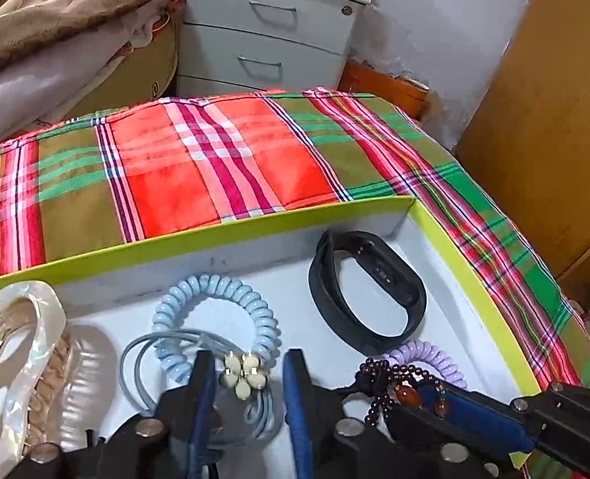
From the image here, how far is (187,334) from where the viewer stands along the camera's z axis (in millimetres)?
134

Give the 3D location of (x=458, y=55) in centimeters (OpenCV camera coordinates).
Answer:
(61.4, -67.0, 104.7)

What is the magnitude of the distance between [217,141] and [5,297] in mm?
160

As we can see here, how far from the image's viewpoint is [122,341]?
12.7cm

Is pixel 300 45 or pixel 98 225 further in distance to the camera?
pixel 300 45

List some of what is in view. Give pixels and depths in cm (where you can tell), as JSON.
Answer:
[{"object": "plaid cloth", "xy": [196, 163], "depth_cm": 19.8}, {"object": "black wristband", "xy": [366, 294], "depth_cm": 17.9}, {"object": "lilac coil tie", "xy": [429, 360]}, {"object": "cream flower", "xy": [244, 374], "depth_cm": 11.3}, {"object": "light-blue coil tie", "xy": [219, 306]}, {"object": "grey nightstand", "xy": [270, 33], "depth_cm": 68.4}]

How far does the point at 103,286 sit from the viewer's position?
0.127m

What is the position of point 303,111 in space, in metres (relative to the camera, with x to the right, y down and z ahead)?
(0.009, -0.108, 0.282)

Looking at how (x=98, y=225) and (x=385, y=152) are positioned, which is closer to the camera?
(x=98, y=225)

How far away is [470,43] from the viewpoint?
1.003m

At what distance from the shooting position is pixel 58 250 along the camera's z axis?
142 mm

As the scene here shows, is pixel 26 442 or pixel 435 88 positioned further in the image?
pixel 435 88

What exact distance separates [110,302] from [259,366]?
0.234ft

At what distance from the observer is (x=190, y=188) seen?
187mm

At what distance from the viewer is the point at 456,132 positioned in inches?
50.24

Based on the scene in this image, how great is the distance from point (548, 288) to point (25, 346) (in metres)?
0.359

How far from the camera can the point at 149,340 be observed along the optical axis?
0.422 ft

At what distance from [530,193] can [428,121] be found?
561 millimetres
